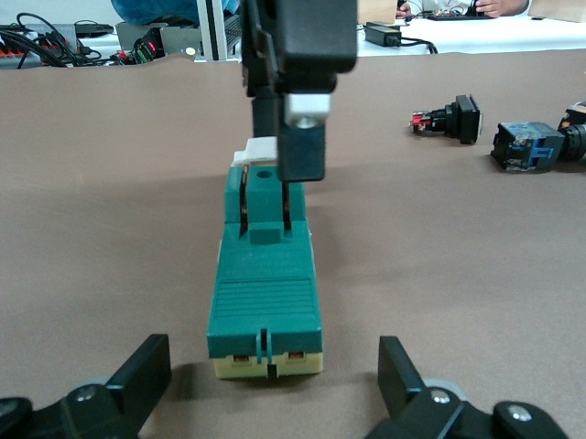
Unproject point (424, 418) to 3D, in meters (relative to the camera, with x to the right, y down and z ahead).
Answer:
(0.035, 0.053, 0.095)

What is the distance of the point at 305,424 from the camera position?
13.0cm

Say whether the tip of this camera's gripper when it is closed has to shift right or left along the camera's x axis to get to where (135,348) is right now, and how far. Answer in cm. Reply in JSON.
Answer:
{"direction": "left", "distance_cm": 6.2}

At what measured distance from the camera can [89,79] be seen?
1.833 ft

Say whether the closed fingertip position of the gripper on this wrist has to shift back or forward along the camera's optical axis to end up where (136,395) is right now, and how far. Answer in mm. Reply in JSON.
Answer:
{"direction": "back", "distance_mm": 43}

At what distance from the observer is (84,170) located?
301 mm

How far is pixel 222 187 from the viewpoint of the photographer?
10.84 inches

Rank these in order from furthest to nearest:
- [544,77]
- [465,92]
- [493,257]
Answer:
[544,77] > [465,92] > [493,257]

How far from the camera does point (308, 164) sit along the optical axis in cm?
14.7

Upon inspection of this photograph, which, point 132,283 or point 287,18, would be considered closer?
point 287,18

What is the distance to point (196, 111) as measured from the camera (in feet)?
1.392

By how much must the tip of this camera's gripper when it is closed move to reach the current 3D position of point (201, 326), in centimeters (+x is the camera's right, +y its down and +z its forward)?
(-3.4, -1.4, 0.3)

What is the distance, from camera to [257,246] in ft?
0.550

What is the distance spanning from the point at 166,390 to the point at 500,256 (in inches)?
7.45

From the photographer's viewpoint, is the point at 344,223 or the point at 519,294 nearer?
the point at 519,294

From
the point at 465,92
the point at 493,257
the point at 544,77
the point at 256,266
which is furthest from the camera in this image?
the point at 544,77

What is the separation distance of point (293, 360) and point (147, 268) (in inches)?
4.22

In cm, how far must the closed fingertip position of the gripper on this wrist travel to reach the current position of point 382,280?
7.0

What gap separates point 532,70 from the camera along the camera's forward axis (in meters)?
0.569

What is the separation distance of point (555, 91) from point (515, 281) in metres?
0.423

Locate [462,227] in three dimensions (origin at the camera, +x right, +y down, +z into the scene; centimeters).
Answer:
(10.8, 0.2, 22.9)

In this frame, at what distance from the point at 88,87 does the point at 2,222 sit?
0.360 m

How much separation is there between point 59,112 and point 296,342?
0.448 meters

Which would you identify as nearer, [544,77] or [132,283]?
[132,283]

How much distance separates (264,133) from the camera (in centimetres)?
23.0

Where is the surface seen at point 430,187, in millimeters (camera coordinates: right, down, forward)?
(103, -27, 271)

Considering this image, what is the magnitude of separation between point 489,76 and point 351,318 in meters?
0.538
